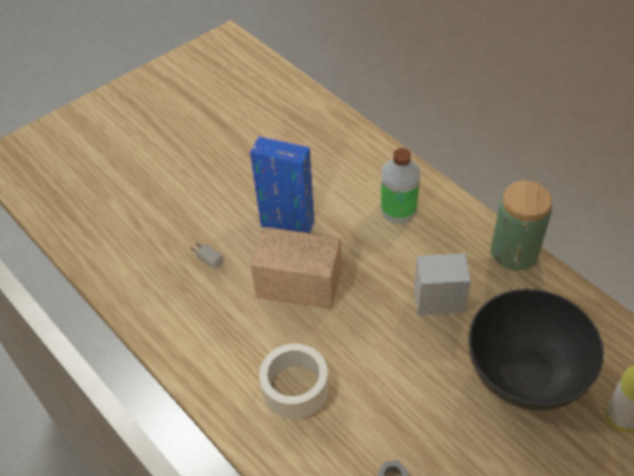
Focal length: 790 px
[INFO] the nut at 395,468 depth estimate: 4 feet
[INFO] viewer distance to the point at 387,467: 4 feet
[INFO] nearer to lens (the point at 313,287 / the point at 305,131): The point at 313,287
